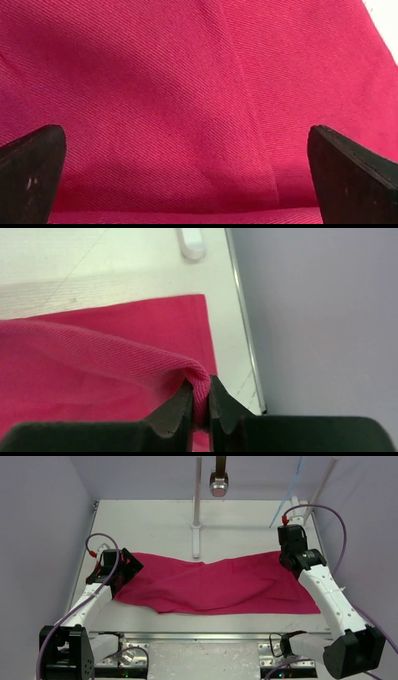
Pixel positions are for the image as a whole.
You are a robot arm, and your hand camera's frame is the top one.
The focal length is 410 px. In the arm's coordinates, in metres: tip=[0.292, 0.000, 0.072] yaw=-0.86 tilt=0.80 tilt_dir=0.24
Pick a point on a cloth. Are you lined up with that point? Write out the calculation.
Cloth: at (135, 42)
Going straight down, the gripper lands at: (135, 98)
Error right in the picture: about 0.001 m
Error up in the picture: about 0.029 m
Picture right, in the arm's axes = (cos(yaw), sin(yaw)) = (cos(-0.86), sin(-0.86)) = (0.652, -0.758)
Picture up, in the arm's axes = (-sin(yaw), cos(yaw)) = (0.758, 0.652)
Move = error right * picture right + error up * picture up = 0.001 * (0.652, -0.758) + 0.029 * (0.758, 0.652) = (0.023, 0.018) m
New position = tip + move = (0.292, 0.000) + (0.023, 0.018) = (0.315, 0.018) m
Distance to move = sqrt(0.023^2 + 0.018^2) = 0.029 m
Lined up (within 0.02 m)? 0.029 >= 0.02, so no
